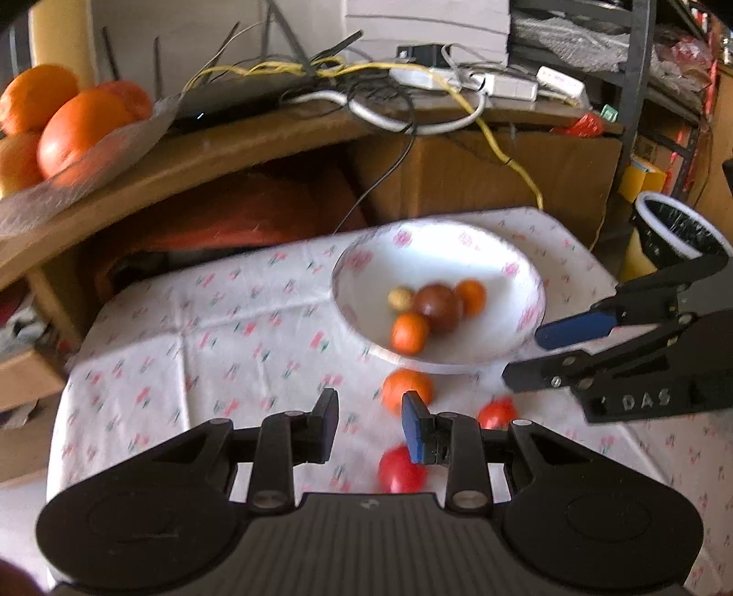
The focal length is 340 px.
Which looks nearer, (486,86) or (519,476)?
(519,476)

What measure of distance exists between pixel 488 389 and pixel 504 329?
2.21 inches

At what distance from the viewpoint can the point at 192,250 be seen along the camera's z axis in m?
0.334

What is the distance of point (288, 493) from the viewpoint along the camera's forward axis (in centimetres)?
6.1

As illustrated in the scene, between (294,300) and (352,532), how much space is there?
10.84 inches

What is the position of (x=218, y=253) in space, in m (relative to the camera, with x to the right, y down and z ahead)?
(-0.166, -0.071, 0.350)

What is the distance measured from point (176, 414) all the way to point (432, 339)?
0.208m

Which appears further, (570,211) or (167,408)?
(570,211)

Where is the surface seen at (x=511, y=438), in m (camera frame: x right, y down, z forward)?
(0.042, 0.036, 0.090)

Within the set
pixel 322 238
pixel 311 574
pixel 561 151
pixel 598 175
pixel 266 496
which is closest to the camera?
pixel 311 574

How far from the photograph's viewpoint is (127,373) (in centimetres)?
24.5

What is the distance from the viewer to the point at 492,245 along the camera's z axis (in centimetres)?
32.2

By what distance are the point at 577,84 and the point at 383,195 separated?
0.450 meters

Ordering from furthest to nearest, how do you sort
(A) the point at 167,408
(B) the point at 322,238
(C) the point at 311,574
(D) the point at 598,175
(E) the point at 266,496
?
(D) the point at 598,175 → (B) the point at 322,238 → (A) the point at 167,408 → (E) the point at 266,496 → (C) the point at 311,574

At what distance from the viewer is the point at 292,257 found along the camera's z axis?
341mm

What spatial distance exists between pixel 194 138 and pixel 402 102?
212mm

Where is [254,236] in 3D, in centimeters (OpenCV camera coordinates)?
(-11.8, -8.5, 33.5)

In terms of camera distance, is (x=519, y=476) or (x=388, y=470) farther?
(x=388, y=470)

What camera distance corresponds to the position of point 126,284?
319mm

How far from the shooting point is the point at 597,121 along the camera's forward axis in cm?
35.4

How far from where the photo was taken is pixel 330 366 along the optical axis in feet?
0.863

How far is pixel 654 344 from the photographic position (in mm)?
108

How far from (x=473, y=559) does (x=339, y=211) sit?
0.452 meters
